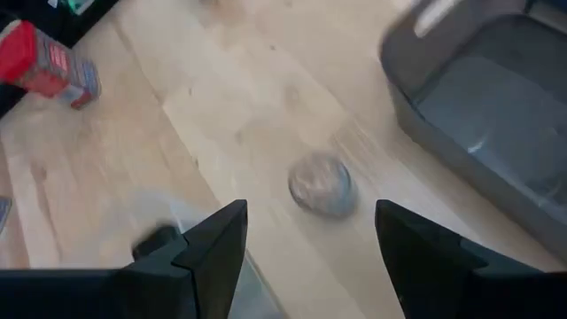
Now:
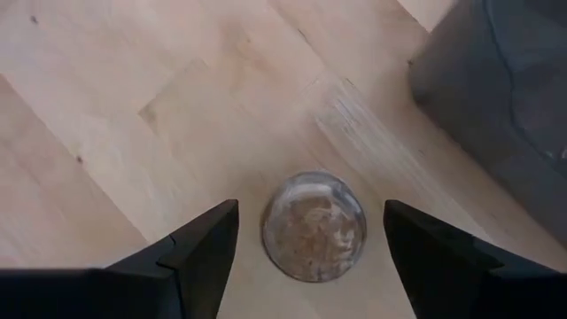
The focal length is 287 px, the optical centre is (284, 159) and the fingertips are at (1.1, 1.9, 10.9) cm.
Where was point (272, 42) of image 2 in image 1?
[312, 96]
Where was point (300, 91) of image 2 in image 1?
[328, 123]
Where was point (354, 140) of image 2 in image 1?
[359, 149]
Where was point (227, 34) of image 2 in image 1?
[286, 91]
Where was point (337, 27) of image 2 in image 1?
[353, 88]
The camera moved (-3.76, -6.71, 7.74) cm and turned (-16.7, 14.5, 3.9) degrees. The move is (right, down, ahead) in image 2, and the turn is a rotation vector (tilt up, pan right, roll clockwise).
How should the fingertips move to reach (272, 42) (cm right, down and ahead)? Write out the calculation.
Match in image 1: (312, 96)
Lens distortion: small
With the camera's turn undone = (312, 96) rotated by (16.7, -14.5, -3.9) degrees = (229, -2)
Shift in y = -2 - 42 = -44 px
Pixels from centre = -2 - 159 = -161 px
Depth = (focal length × move down - pixels from centre × move ahead) / shift = (287 × (-6.71) - (-161) × 7.74) / (-44) = (-1925.77 - (-1246.14)) / (-44) = -679.63 / (-44) = 15.4 cm
Right of the camera = (x - centre x) × depth / focal length = (272 - 284) × 15.4 / 287 = -0.6 cm
Down from the camera = (y - centre y) × depth / focal length = (42 - 159) × 15.4 / 287 = -6.3 cm
From the fingertips = (right, down, depth) - fingertips = (-0.6, -6.3, 15.4) - (1.1, 1.9, 10.9) = (-1.7, -8.2, 4.5) cm
If I closed now, would that point be between the fingertips? no
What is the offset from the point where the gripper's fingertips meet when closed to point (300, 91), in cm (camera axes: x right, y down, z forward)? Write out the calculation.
Match in image 1: (328, 123)
Lens distortion: small
With the camera's turn undone = (328, 123) rotated by (16.7, -14.5, -3.9) degrees = (249, 32)
Shift in y = 32 - 91 = -59 px
Pixels from centre = 32 - 159 = -127 px
Depth = (focal length × move down - pixels from centre × move ahead) / shift = (287 × (-6.71) - (-127) × 7.74) / (-59) = (-1925.77 - (-982.98)) / (-59) = -942.79 / (-59) = 16.0 cm
Right of the camera = (x - centre x) × depth / focal length = (300 - 284) × 16.0 / 287 = 0.9 cm
Down from the camera = (y - centre y) × depth / focal length = (91 - 159) × 16.0 / 287 = -3.8 cm
From the fingertips = (right, down, depth) - fingertips = (0.9, -3.8, 16.0) - (1.1, 1.9, 10.9) = (-0.2, -5.7, 5.1) cm
If I closed now, would that point be between the fingertips? no
